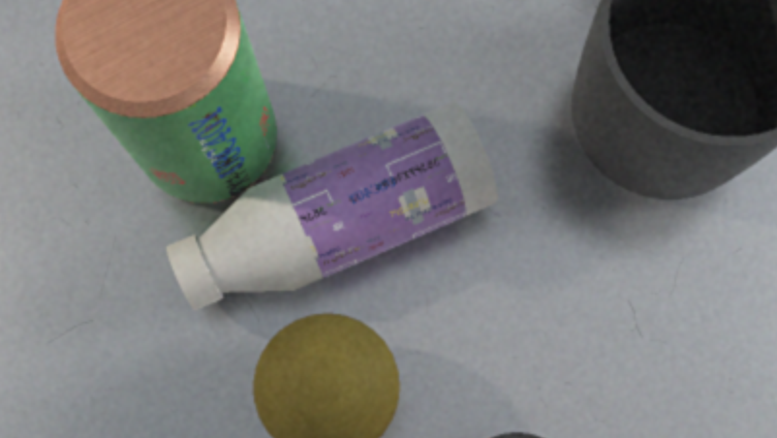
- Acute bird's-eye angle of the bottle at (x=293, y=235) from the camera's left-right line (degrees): 24
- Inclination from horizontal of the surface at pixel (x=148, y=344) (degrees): 0
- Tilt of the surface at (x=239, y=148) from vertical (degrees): 0
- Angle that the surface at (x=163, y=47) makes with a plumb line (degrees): 90
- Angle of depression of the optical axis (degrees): 76
